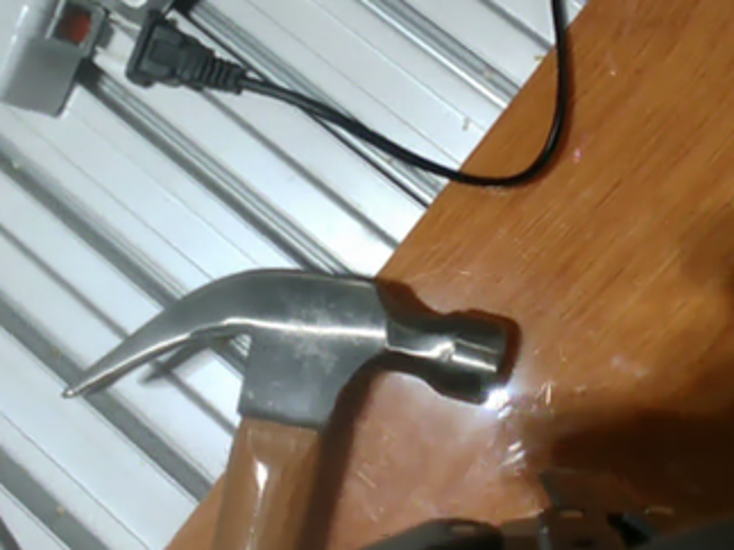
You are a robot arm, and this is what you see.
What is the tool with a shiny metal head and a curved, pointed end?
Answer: A claw hammer
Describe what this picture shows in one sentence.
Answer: A hammer lies across a ridged silvery surface and a brown wooden one, with a black electrical cord near the top.
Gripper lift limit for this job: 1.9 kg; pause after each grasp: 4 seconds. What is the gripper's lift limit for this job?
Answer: The gripper's lift limit for this job is 1.9 kg.
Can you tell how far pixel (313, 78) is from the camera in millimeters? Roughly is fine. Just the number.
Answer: 380
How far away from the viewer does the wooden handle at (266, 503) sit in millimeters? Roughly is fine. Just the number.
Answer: 323
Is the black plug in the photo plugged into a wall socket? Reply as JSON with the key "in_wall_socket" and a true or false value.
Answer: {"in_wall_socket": false}
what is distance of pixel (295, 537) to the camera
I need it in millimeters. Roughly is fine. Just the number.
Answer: 326
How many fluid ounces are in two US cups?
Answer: There are 16 US fluid ounces in two US cups.
